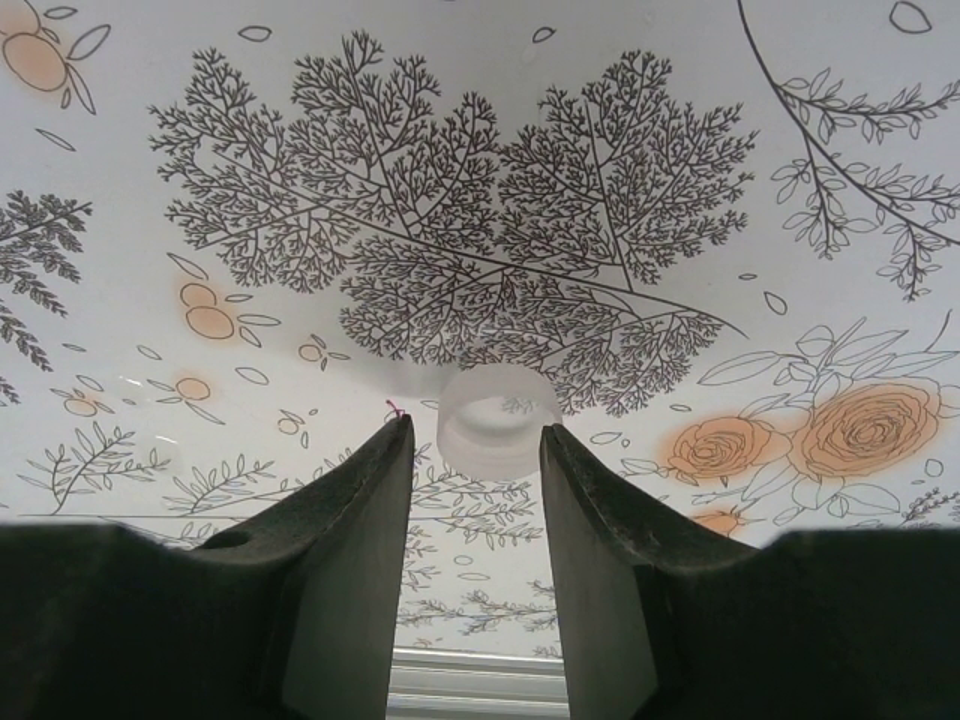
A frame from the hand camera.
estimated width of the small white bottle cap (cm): 3.1
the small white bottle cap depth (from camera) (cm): 15.4
